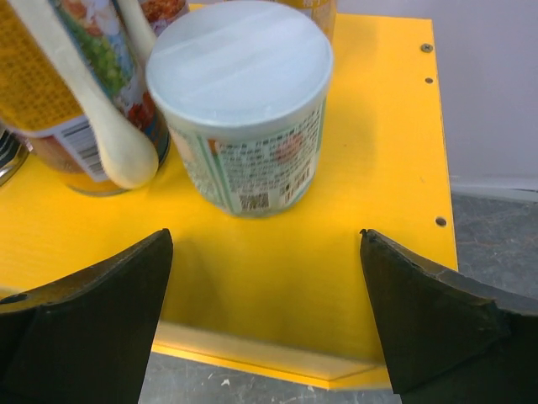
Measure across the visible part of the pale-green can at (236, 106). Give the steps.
Physical size: about 6.5 cm
Edge pixels: (151, 93), (324, 120)
Apparent size = sqrt((324 - 151)^2 + (120 - 93)^2) = 175 px
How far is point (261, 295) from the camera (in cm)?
14.3
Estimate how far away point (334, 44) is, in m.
0.23
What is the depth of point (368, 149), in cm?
18.1
